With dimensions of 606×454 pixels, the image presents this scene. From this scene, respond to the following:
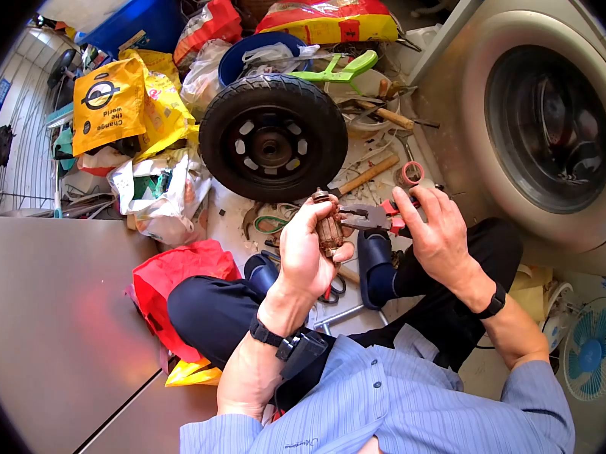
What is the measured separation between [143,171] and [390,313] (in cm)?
98.6

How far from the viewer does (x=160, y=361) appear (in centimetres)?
50.1

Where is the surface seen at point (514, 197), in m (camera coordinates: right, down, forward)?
(0.478, -0.074, 0.363)

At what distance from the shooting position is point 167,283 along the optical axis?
43.9 centimetres

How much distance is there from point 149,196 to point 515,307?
954mm

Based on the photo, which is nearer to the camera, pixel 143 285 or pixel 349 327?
pixel 143 285

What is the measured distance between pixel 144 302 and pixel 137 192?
1.483 feet

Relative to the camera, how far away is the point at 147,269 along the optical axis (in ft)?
1.32

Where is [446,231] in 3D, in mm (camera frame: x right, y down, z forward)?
(187, 5, 265)

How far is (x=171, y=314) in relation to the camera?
30.8cm

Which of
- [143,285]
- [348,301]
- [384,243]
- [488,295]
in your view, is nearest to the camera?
[488,295]

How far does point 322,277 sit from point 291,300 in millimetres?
46

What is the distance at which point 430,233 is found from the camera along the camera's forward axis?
27.1 cm

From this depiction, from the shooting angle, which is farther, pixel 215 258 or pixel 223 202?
pixel 223 202

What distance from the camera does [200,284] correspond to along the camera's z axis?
0.32 metres

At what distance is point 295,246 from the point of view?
25.7cm

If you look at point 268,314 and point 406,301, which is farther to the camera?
point 406,301

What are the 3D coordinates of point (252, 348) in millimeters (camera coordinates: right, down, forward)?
(-69, 162, 277)

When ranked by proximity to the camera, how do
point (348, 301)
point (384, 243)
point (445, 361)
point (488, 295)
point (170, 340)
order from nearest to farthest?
point (488, 295)
point (445, 361)
point (170, 340)
point (384, 243)
point (348, 301)

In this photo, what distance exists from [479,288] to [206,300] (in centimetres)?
40.3

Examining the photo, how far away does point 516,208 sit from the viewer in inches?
14.40

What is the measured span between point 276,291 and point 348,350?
0.685ft

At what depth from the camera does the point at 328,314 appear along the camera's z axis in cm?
76.0
